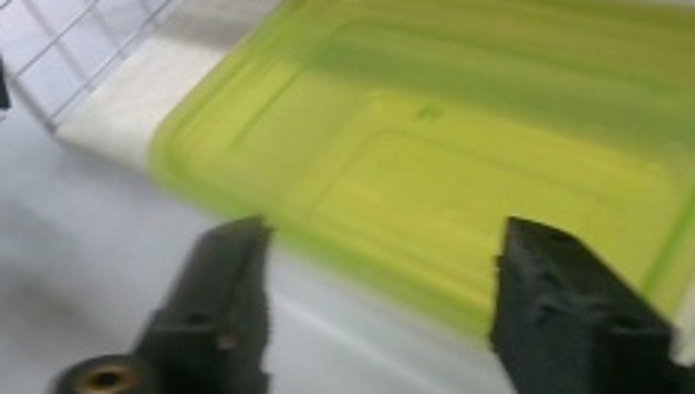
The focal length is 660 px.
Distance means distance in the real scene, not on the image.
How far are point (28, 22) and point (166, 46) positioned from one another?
14.8cm

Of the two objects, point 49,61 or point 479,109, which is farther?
point 49,61

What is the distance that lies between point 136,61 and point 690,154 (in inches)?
9.76

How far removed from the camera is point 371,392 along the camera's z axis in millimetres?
200

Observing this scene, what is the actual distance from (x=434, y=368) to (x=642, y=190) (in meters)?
0.083

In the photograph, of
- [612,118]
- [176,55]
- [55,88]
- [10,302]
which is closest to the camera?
[612,118]

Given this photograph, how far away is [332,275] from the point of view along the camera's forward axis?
0.225 metres

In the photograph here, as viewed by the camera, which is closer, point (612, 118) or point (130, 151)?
point (612, 118)

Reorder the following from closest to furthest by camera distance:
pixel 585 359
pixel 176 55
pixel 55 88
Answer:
pixel 585 359
pixel 176 55
pixel 55 88

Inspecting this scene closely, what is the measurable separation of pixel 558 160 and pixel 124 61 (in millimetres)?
220

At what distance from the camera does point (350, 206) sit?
22.9 cm

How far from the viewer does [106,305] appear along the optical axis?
250 millimetres

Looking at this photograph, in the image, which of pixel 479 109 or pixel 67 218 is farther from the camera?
pixel 67 218

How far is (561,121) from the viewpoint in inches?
8.90

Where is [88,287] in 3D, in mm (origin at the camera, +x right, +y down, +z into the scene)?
(-105, 37, 258)

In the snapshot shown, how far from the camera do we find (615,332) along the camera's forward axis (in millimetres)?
70

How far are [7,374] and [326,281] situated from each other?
0.128 m

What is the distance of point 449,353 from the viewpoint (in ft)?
0.662

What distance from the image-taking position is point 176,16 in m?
0.344

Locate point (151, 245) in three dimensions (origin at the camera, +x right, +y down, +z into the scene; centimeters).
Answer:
(-8.0, 2.0, 26.4)

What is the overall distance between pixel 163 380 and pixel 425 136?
0.588 ft

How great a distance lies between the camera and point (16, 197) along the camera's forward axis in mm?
307

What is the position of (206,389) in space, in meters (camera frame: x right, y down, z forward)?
(-0.016, 0.021, 0.070)
